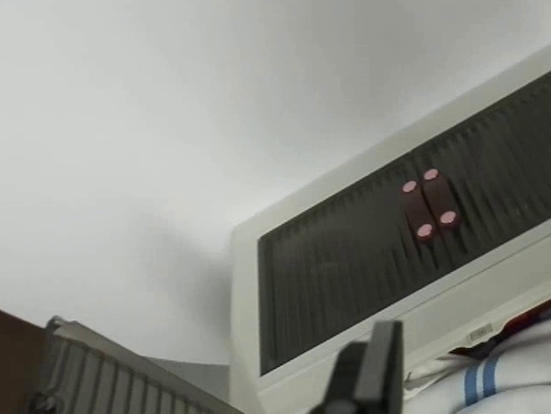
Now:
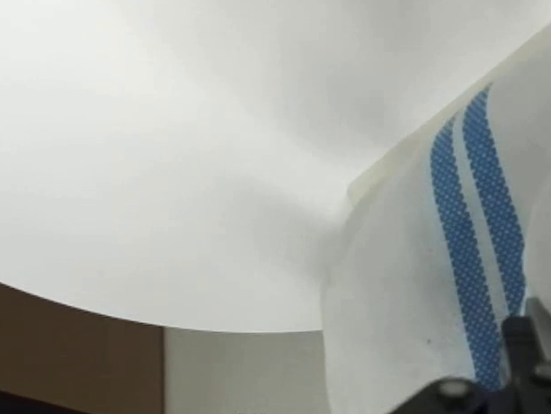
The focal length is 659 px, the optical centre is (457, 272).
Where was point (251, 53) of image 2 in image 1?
[161, 100]
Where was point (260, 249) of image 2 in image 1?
[147, 270]
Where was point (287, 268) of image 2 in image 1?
[169, 293]
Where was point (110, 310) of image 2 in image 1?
[0, 302]
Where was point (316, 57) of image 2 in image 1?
[214, 113]
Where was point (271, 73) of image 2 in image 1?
[176, 119]
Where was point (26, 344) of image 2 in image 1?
out of view
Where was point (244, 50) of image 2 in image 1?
[156, 97]
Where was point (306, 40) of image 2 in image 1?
[207, 99]
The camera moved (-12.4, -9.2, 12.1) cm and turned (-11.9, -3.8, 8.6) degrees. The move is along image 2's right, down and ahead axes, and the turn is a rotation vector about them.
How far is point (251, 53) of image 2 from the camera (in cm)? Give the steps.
In image 1: (161, 100)
Lens distortion: small
Without the rotation = (161, 100) rotated by (11.9, 3.8, -8.6) degrees = (159, -2)
Shift in x = 159 − 251 = -92 px
Pixels from centre = 159 − 457 = -298 px
Depth = (focal length × move right − pixels from centre × move ahead) / shift = (659 × (-12.4) − (-298) × 12.1) / (-92) = (-8171.6 − (-3605.8)) / (-92) = -4565.8 / (-92) = 49.6 cm
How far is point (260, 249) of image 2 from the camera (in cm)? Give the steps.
In image 1: (147, 270)
Lens distortion: small
Without the rotation = (147, 270) rotated by (11.9, 3.8, -8.6) degrees = (188, 177)
Shift in x = 188 − 260 = -72 px
Pixels from centre = 188 − 457 = -269 px
Depth = (focal length × move right − pixels from centre × move ahead) / shift = (659 × (-12.4) − (-269) × 12.1) / (-72) = (-8171.6 − (-3254.9)) / (-72) = -4916.7 / (-72) = 68.3 cm
